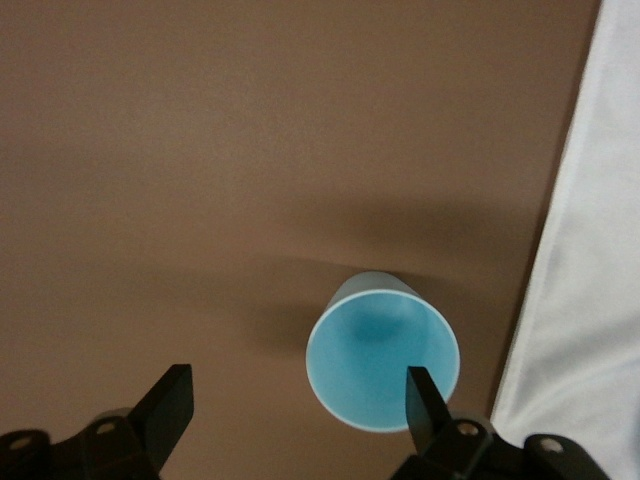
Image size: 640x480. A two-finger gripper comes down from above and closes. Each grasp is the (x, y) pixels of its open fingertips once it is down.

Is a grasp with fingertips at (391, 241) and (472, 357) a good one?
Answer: No

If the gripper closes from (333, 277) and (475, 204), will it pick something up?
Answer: No

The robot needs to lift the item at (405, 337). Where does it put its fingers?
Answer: [[300, 355], [457, 325]]

